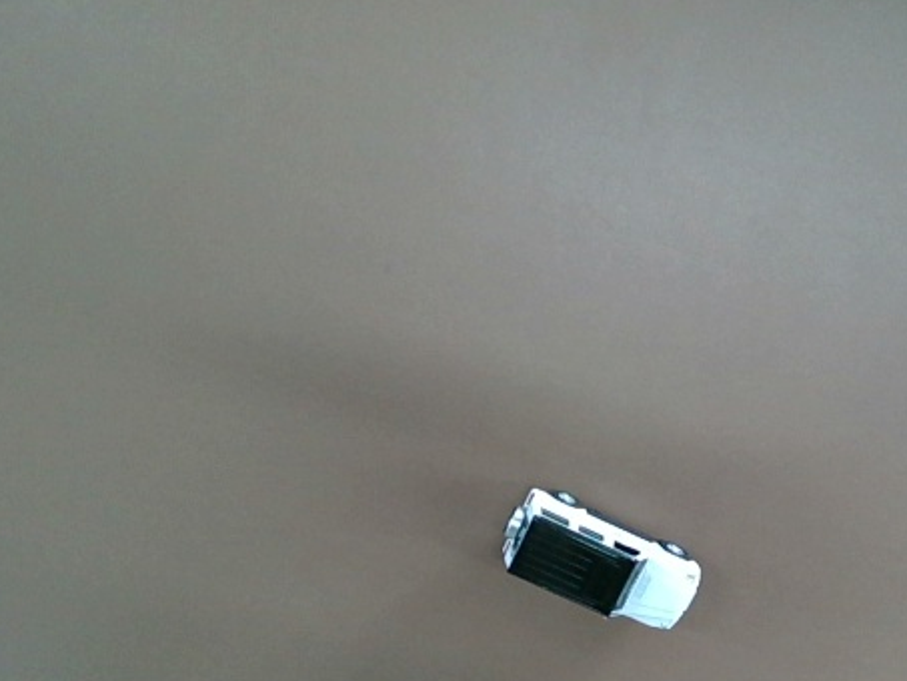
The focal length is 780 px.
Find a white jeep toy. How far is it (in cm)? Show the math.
Pixel: (569, 549)
Edges: (509, 519), (689, 601)
Apparent size = sqrt((689 - 509)^2 + (601 - 519)^2) = 198 px
Real size ≈ 12.7 cm
Distance from the camera = focal length * real size / apparent size = 780 * 12.7 / 198 = 50.0 cm
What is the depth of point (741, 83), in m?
0.466
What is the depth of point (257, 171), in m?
0.481
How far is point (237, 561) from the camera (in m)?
0.529
